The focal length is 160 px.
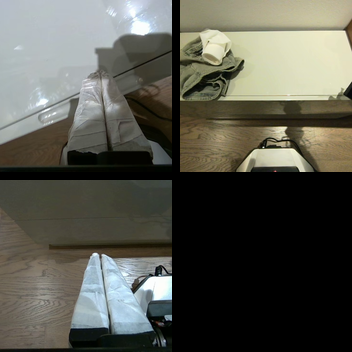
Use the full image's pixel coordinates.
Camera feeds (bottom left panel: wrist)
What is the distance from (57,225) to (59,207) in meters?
0.122

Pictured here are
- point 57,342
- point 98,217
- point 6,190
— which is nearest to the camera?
point 6,190

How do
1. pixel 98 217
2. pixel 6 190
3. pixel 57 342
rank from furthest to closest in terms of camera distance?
pixel 57 342 → pixel 98 217 → pixel 6 190

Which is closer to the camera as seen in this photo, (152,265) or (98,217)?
(98,217)

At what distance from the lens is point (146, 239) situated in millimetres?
772

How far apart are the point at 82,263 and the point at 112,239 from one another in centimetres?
23.0

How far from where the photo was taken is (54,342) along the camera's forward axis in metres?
0.801

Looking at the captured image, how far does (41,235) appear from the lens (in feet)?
2.362

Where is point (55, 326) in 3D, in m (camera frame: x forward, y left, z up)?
(0.818, 0.159, -0.320)

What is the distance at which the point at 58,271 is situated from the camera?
88.6 centimetres

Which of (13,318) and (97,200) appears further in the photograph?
(13,318)

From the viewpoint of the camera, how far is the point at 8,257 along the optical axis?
3.008ft

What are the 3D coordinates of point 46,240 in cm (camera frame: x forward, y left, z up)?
(78.5, 19.6, 12.7)

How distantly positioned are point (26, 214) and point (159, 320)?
0.623m

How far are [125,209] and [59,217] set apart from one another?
23.6 centimetres

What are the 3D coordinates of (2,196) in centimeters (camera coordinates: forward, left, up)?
(46.1, 24.3, 20.4)

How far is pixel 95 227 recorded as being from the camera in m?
0.661

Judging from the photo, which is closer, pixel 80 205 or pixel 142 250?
pixel 80 205

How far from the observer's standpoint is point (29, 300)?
855 millimetres

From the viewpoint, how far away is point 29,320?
32.68 inches

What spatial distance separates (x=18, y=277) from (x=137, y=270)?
2.199 ft

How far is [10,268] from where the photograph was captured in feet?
2.955

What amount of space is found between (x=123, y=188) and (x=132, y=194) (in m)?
0.039
